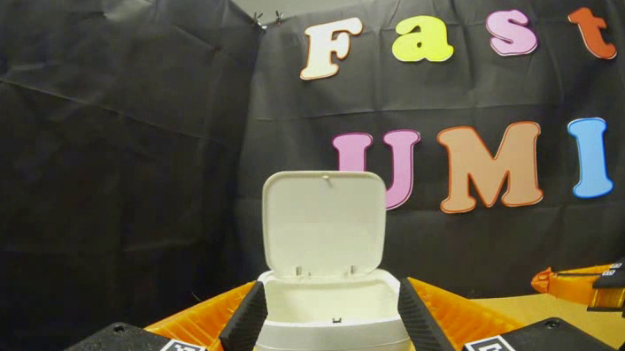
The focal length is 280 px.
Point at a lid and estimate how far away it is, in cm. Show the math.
Pixel: (322, 205)
Endpoints: (263, 225), (385, 222)
Apparent size = sqrt((385 - 263)**2 + (225 - 222)**2) = 122 px
Real size ~ 19.7 cm
Distance from the camera = focal length * real size / apparent size = 280 * 19.7 / 122 = 45.2 cm
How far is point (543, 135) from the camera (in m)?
0.705
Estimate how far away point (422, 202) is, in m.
0.873
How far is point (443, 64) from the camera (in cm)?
89.0
